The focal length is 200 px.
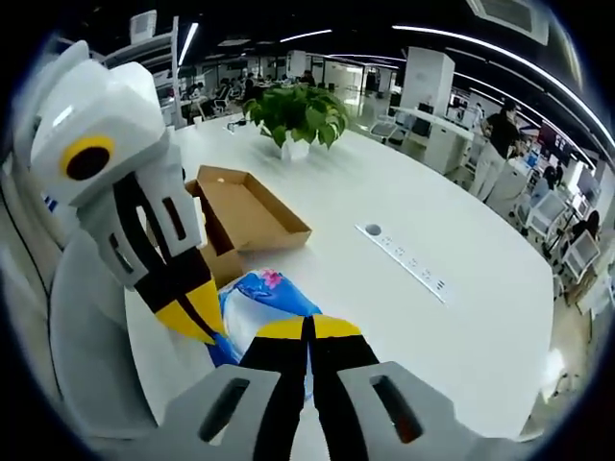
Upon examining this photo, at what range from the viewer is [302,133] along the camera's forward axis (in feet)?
2.006

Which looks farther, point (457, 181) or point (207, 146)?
point (457, 181)

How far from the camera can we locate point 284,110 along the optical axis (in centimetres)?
56.6

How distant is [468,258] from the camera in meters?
0.409

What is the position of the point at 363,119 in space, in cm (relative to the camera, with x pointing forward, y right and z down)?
(454.2, 141.4, -275.4)

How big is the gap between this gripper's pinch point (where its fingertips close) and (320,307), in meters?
0.218

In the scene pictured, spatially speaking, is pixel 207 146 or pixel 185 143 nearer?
pixel 207 146

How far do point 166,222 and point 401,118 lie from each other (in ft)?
16.355

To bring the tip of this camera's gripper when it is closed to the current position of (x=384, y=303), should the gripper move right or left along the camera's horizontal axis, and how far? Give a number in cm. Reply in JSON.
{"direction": "right", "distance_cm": 12.8}

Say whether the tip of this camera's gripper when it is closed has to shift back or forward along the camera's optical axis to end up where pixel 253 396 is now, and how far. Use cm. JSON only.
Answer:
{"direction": "back", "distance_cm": 8.5}

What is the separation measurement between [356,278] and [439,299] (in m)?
0.186

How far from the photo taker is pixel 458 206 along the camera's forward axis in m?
0.584

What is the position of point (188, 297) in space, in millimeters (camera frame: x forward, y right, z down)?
(104, -74, 44)

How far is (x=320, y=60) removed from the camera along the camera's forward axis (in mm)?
5185

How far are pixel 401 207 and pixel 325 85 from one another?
6992mm

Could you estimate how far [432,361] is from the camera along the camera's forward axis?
0.241 m

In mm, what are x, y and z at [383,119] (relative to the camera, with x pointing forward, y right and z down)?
(2477, 1082, -1544)

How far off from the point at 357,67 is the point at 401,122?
9.909 feet

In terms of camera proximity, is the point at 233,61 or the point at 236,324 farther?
the point at 233,61

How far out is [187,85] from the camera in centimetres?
442.7

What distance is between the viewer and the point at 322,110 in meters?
0.592

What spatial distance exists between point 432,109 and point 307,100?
16.700 ft

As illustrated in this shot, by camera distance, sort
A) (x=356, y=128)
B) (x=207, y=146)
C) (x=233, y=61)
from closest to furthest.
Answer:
(x=207, y=146), (x=356, y=128), (x=233, y=61)

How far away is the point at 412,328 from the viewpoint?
0.293 m

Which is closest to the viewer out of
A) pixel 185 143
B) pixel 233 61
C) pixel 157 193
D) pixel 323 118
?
pixel 157 193

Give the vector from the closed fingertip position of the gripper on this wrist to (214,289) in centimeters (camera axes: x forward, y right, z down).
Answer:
(-1.5, -7.0, -1.6)

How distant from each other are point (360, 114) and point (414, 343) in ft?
18.788
